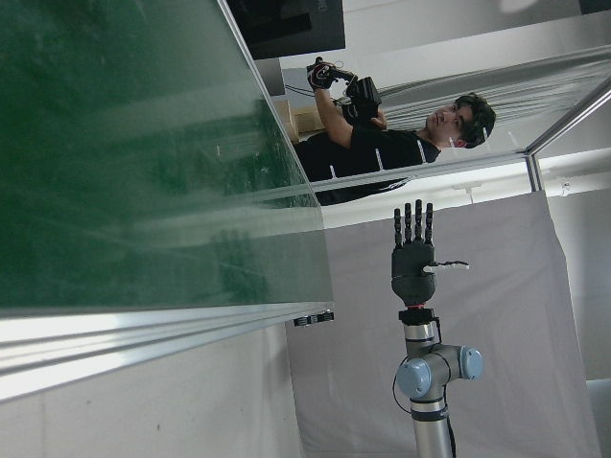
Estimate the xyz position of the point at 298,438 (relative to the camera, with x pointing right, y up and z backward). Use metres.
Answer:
(-0.022, -0.694, -1.463)

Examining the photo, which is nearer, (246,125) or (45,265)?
(45,265)

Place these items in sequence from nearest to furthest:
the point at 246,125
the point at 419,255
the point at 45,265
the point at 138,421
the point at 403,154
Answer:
the point at 45,265
the point at 246,125
the point at 138,421
the point at 419,255
the point at 403,154

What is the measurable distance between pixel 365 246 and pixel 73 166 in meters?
1.434

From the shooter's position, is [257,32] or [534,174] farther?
[534,174]

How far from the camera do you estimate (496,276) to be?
4.770 feet

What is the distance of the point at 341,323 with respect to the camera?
1509 millimetres

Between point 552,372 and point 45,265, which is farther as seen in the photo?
point 552,372

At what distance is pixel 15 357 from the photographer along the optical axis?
10.4cm

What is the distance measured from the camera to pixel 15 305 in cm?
10.4

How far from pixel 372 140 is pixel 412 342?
2.831ft

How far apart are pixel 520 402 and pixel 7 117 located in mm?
1591

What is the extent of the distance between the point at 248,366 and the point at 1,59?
3.207 ft

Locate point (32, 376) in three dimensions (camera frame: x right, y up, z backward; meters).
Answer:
(-0.067, -0.036, -0.108)

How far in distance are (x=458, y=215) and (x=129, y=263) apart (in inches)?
57.80

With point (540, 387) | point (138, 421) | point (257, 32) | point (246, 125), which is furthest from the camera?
point (540, 387)

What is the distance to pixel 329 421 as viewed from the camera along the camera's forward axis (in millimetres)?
1472

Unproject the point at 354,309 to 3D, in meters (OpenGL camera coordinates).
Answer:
(0.167, -0.277, -1.509)

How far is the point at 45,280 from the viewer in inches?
4.53

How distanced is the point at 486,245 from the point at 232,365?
38.13 inches

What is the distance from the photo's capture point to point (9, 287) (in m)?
0.103

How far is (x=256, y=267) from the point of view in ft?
1.186

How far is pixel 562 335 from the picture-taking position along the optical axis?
1.400m
